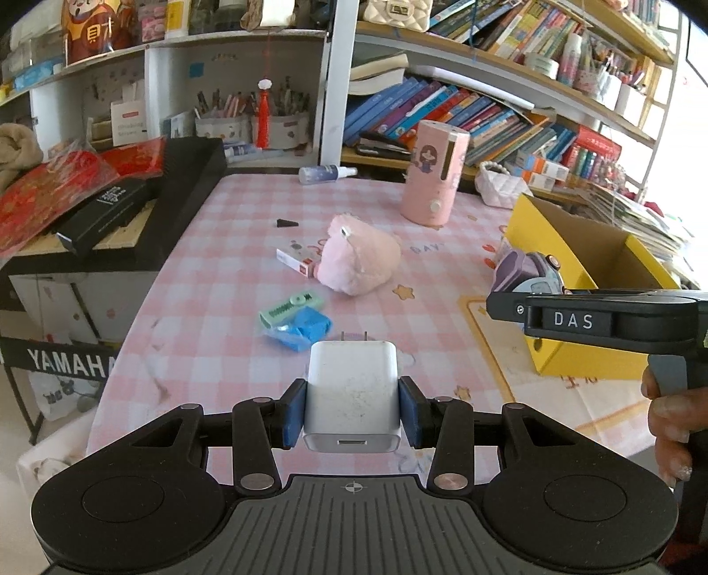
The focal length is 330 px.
<question>The spot at pixel (183,77) further away than the spot at pixel (354,249)? Answer yes or no.</question>
<answer>Yes</answer>
<question>Estimate the camera's range to the spot at pixel (534,119).</question>
<answer>25.9 inches</answer>
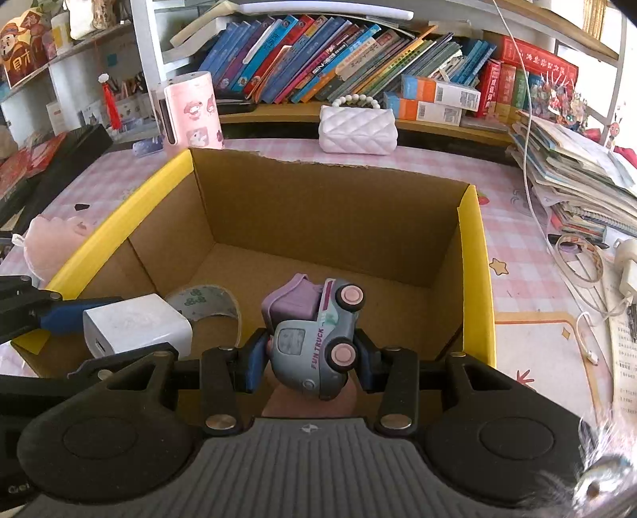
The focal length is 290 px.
<question>The spot at pixel (186,234) further away than the spot at pixel (469,231)? Answer yes or no.</question>
<answer>Yes</answer>
<question>Estimate the camera's range to the spot at pixel (553,260).</question>
<answer>11.2 inches</answer>
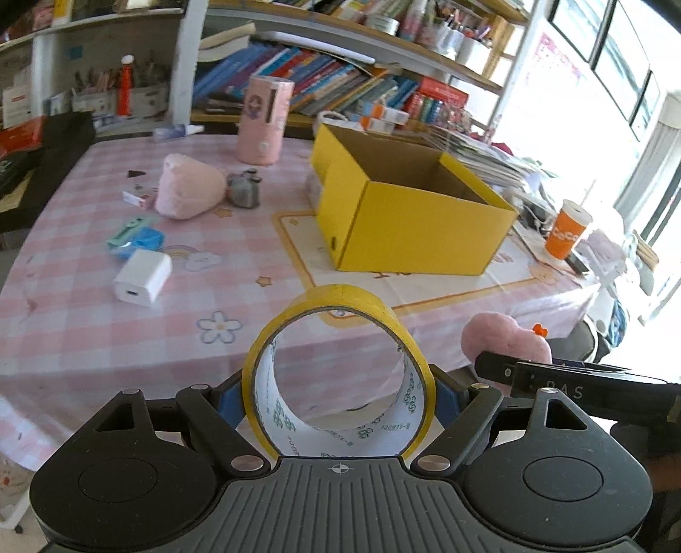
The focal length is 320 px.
<question>The spot at pixel (378,124) further away than the spot at pixel (236,154)? Answer yes or no.</question>
<answer>Yes</answer>
<question>Estimate the camera's range to the spot at pixel (496,349).</question>
<answer>8.0 inches</answer>
